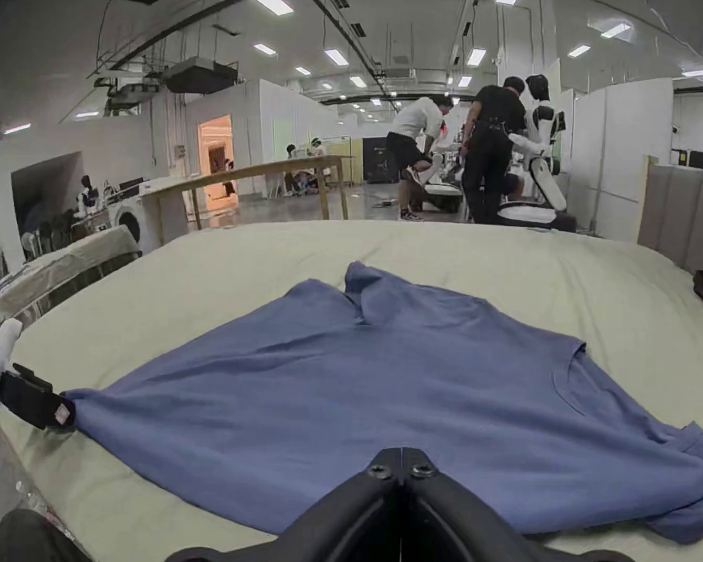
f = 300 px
Range to the spot at (346, 335) (m)? No need to be exact. Digits only.
Answer:
0.34
Is the spot at (180, 540) less than 0.1 metres away from where the picture was taken? Reply YES or NO.
Answer:
NO
how far the spot at (579, 312) from the spot at (301, 461)
Measure in m. No need to be exact. Digits only.
Answer:
0.44
